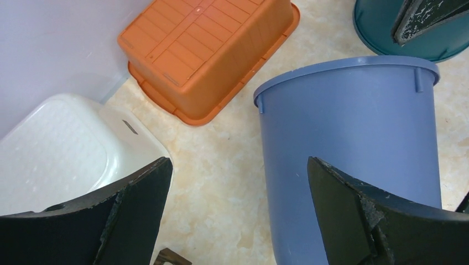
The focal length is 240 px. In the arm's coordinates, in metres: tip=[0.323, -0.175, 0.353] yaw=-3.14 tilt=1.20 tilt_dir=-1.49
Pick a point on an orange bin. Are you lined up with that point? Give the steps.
Orange bin: at (197, 44)
Going straight down, the gripper lands at: (265, 190)
Offset right in the image ≈ -0.124 m
Offset up in the image ≈ 0.279 m
Image right, in the arm's axes = (cos(yaw), sin(yaw)) = (cos(-3.14), sin(-3.14)) = (-1.000, -0.002)
Image up, in the arm's axes = (-sin(yaw), cos(yaw)) = (0.002, -1.000)
Move = offset right · image right + offset up · image up = -0.124 · (-1.000, -0.002) + 0.279 · (0.002, -1.000) = (0.125, -0.279) m
Target = tip + move = (0.323, -0.175) + (0.125, -0.279) = (0.448, -0.454) m
Distance to move = √(0.125² + (-0.279)²) = 0.306 m
Lined up (within 0.02 m)? 0.306 ≥ 0.02, so no
